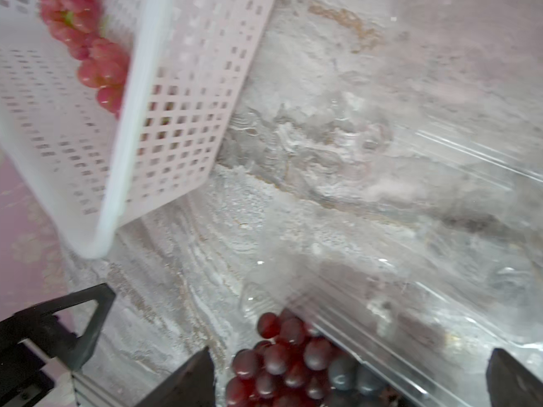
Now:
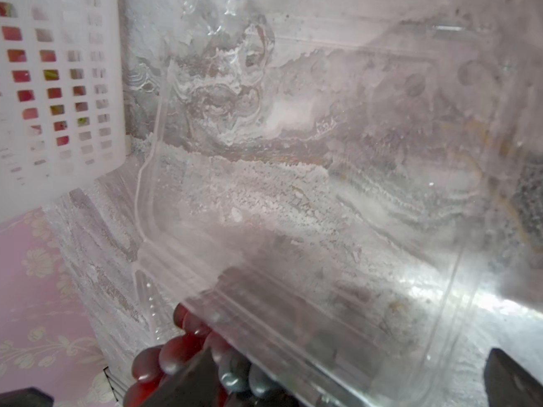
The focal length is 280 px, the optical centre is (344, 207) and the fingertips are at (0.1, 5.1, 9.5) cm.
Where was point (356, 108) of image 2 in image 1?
[448, 200]
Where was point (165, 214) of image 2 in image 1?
[235, 232]
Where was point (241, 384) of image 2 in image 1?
[348, 383]
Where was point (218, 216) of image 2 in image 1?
[295, 245]
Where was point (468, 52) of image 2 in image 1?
[534, 190]
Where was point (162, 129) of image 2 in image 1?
[256, 166]
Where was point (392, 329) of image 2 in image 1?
[442, 353]
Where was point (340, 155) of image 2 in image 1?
[427, 226]
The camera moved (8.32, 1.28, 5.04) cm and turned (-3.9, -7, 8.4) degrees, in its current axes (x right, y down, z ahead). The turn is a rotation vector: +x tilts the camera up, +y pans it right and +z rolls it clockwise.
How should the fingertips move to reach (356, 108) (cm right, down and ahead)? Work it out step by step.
Match in image 1: (448, 200)
Lens distortion: small
With the camera's turn undone = (448, 200) rotated by (3.9, 7, -8.4) degrees = (486, 161)
Parallax in x = 486 - 356 = 130 px
Pixels from centre = 486 - 344 = 142 px
Depth = (focal length * move right - pixels from centre * move ahead) / parallax = (280 * 8.32 - 142 * 5.04) / 130 = (2329.6 - 715.68) / 130 = 1613.92 / 130 = 12.4 cm
Right of the camera ≈ 0.5 cm
Down from the camera ≈ -4.1 cm
Offset = (right, down, depth) - fingertips = (0.5, -4.1, 12.4) - (0.1, 5.1, 9.5) = (0.4, -9.2, 2.9) cm
Between the fingers? no
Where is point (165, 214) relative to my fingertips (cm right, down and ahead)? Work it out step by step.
Match in image 1: (235, 232)
Lens distortion: small
With the camera's turn undone = (235, 232) rotated by (3.9, 7, -8.4) degrees = (276, 225)
Parallax in x = 276 - 165 = 111 px
Pixels from centre = 276 - 344 = -68 px
Depth = (focal length * move right - pixels from centre * move ahead) / parallax = (280 * 8.32 - (-68) * 5.04) / 111 = (2329.6 - (-342.72)) / 111 = 2672.32 / 111 = 24.1 cm
Right of the camera = (x - centre x) * depth / focal length = (165 - 344) * 24.1 / 280 = -15.4 cm
Down from the camera = (y - centre y) * depth / focal length = (214 - 207) * 24.1 / 280 = 0.6 cm
Offset = (right, down, depth) - fingertips = (-15.4, 0.6, 24.1) - (0.1, 5.1, 9.5) = (-15.5, -4.5, 14.6) cm
Between the fingers? no
